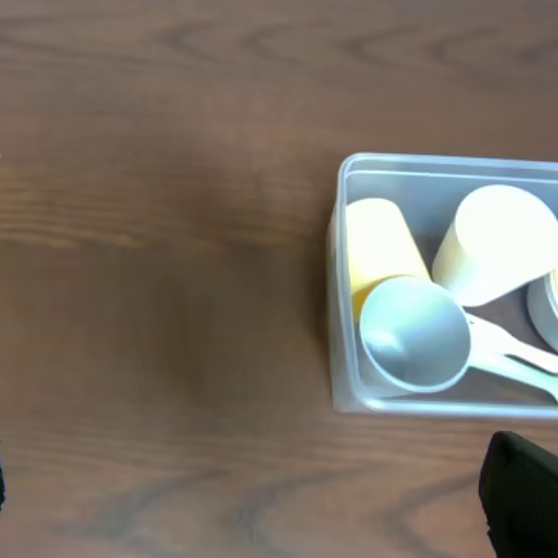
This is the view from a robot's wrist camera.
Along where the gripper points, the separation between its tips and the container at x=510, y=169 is 29.9 centimeters.
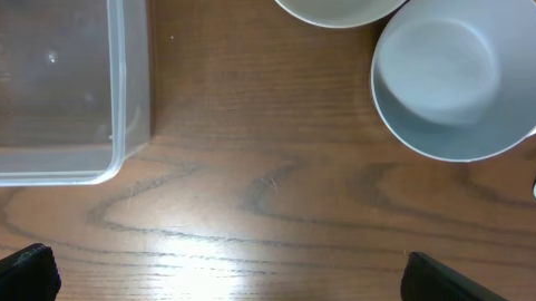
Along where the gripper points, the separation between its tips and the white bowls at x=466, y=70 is 20.8 centimeters.
